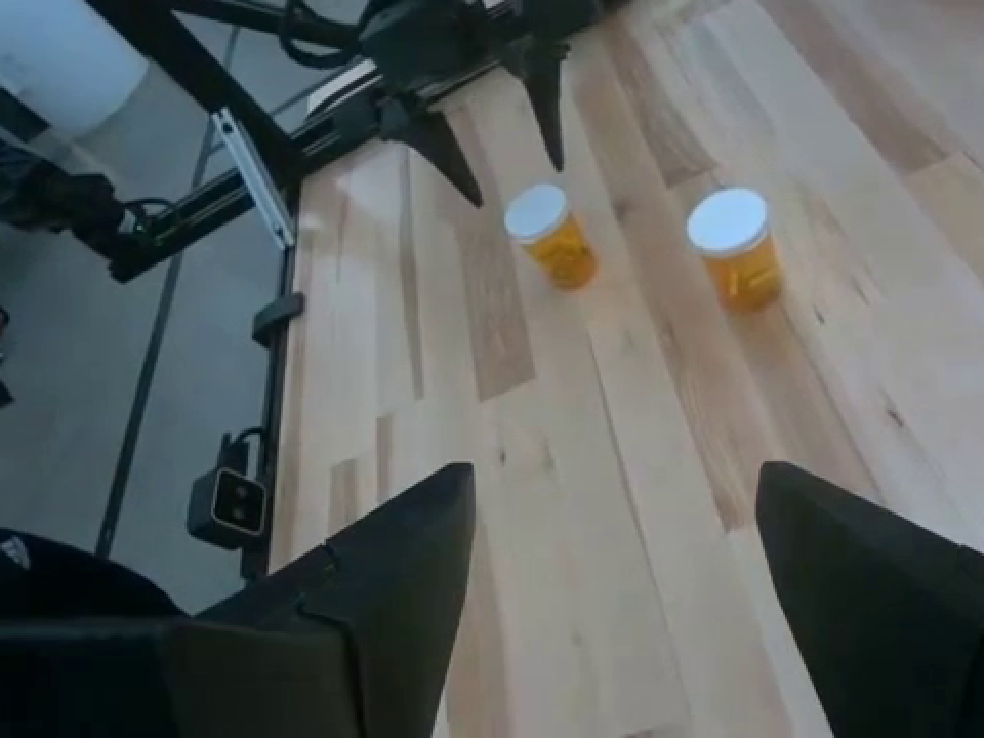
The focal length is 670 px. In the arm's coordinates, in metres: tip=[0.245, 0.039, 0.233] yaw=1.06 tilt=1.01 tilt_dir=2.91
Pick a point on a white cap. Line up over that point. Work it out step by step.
White cap: pixel (730, 216)
Going straight down, the gripper lands at: (804, 698)
Error right in the image ≈ 0.015 m, ignoring height (the point only appears left of the landing spot because of the viewpoint)
Error up in the image ≈ 0.235 m
Image right, in the arm's axes = (cos(yaw), sin(yaw)) = (cos(1.06), sin(1.06)) = (0.489, 0.872)
Image up, in the arm's axes = (-sin(yaw), cos(yaw)) = (-0.872, 0.489)
Move = error right · image right + error up · image up = 0.015 · (0.489, 0.872) + 0.235 · (-0.872, 0.489) = (-0.198, 0.128) m
New position = tip + move = (0.245, 0.039) + (-0.198, 0.128) = (0.047, 0.167) m
Length of the move = √((-0.198)² + 0.128²) = 0.236 m
Already lined up (within 0.02 m)? 0.236 ≥ 0.02, so no
